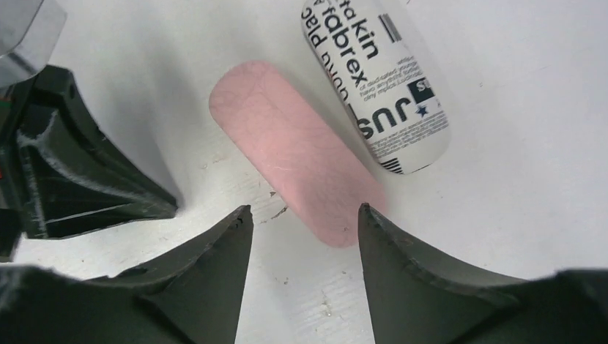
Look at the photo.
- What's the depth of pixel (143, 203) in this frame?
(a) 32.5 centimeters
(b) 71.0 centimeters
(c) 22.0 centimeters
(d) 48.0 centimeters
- (c) 22.0 centimeters
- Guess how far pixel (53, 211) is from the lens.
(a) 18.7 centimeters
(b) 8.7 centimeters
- (a) 18.7 centimeters
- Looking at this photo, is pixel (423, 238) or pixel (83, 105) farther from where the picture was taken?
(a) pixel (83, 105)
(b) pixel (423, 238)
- (b) pixel (423, 238)
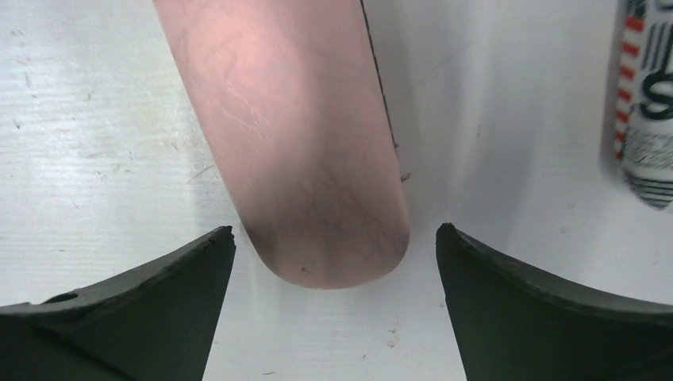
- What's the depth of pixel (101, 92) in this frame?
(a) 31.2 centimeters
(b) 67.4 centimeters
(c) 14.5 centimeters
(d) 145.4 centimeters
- (c) 14.5 centimeters
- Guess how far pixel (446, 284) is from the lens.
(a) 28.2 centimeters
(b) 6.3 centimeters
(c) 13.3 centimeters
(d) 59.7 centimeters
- (c) 13.3 centimeters
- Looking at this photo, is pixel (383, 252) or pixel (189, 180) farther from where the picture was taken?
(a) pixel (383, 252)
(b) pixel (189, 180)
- (b) pixel (189, 180)
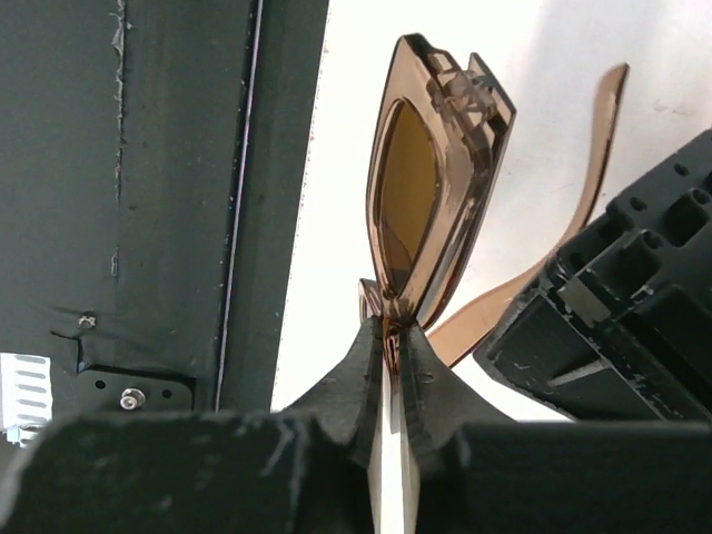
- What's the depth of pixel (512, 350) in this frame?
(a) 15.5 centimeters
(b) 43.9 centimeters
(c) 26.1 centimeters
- (a) 15.5 centimeters
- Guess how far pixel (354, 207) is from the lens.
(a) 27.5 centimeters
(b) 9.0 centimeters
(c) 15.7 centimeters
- (a) 27.5 centimeters
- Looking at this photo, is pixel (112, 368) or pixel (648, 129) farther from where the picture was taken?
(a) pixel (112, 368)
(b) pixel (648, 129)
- (a) pixel (112, 368)
